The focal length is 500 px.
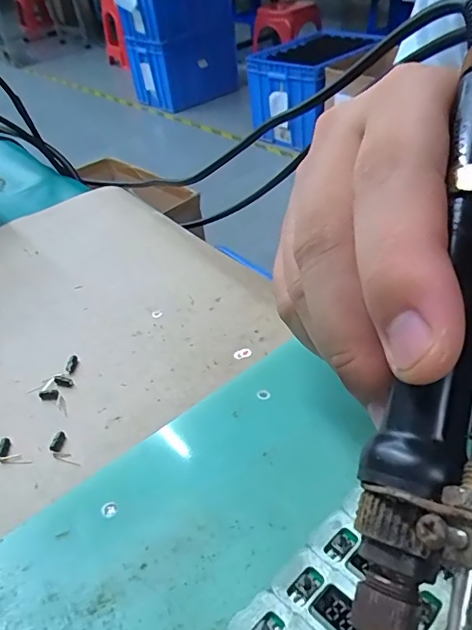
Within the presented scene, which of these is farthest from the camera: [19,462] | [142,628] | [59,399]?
[59,399]

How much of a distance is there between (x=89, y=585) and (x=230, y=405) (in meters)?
0.077

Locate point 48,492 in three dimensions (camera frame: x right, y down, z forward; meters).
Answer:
(-0.077, 0.072, 0.203)

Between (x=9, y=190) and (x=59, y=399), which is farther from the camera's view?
(x=9, y=190)

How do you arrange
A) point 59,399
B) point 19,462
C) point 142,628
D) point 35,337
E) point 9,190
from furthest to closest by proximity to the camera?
point 9,190, point 35,337, point 59,399, point 19,462, point 142,628

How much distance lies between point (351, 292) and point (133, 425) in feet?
0.455

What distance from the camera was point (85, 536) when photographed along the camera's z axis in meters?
0.145

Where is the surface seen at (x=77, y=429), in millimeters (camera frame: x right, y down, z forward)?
(-72, 52, 225)

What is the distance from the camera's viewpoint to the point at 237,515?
15.1cm

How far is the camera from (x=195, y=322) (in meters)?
0.274

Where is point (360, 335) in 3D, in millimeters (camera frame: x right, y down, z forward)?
(30, 5, 120)

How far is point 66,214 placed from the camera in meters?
0.387

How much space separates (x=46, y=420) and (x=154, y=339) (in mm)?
67

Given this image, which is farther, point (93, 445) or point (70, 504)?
point (93, 445)

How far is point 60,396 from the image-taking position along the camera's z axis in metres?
0.242

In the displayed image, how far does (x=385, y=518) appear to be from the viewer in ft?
0.320

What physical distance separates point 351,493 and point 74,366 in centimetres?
15.8

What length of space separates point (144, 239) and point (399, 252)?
0.270 metres

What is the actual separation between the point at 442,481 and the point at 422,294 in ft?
0.121

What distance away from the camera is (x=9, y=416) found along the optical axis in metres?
0.237

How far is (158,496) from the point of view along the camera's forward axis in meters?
0.156

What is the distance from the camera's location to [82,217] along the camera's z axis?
38.1cm

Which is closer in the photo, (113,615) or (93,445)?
(113,615)
